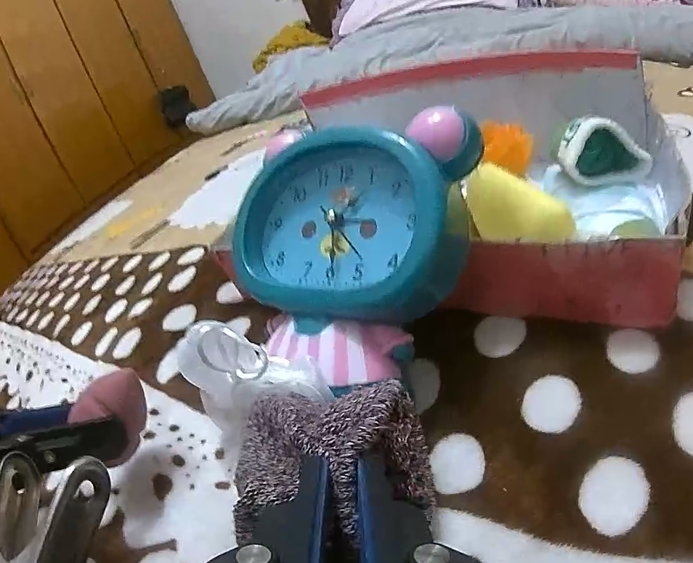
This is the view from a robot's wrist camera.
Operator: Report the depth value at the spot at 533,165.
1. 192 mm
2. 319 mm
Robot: 2
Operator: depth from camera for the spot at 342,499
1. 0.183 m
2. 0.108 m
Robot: 2
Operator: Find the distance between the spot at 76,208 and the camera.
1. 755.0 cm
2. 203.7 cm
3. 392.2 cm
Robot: 2
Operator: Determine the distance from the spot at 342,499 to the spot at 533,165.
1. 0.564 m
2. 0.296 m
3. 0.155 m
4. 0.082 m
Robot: 2
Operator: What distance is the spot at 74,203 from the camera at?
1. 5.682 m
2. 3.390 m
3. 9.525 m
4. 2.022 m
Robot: 4
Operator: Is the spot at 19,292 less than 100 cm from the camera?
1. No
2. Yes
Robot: 2
